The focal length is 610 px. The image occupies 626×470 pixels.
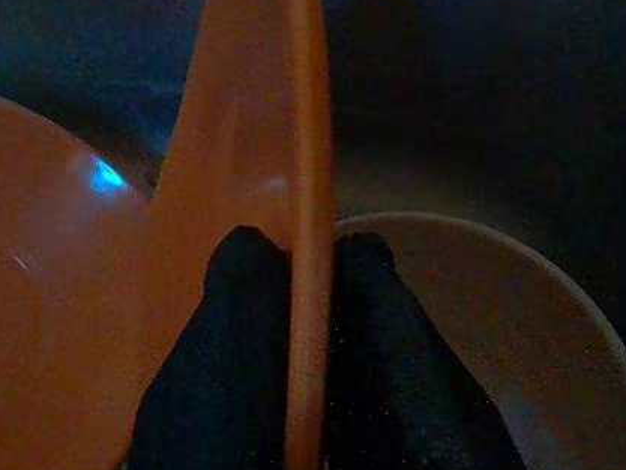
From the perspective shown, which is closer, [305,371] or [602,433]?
[305,371]

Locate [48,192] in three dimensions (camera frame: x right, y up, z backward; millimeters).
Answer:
(-137, 22, -300)

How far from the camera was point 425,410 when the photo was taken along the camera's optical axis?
62 millimetres

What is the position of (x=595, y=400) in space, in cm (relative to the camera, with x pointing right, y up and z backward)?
(11.6, -6.8, -26.2)

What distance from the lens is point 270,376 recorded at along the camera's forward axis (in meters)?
0.066

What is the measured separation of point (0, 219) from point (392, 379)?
0.281 metres

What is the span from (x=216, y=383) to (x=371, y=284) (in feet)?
0.073

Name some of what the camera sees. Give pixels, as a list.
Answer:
- plate [281,87]
- pale bowl [529,373]

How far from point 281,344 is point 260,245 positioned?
0.056ft

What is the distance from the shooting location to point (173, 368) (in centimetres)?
6.5

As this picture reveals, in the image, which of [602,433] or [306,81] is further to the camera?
[602,433]

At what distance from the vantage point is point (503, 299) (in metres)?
0.291

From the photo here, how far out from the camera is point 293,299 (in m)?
0.070

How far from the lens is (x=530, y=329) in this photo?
287 mm

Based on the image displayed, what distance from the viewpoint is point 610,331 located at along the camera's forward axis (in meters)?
0.263

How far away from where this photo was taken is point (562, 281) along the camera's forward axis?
0.276 m

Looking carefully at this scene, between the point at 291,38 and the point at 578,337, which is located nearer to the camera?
the point at 291,38
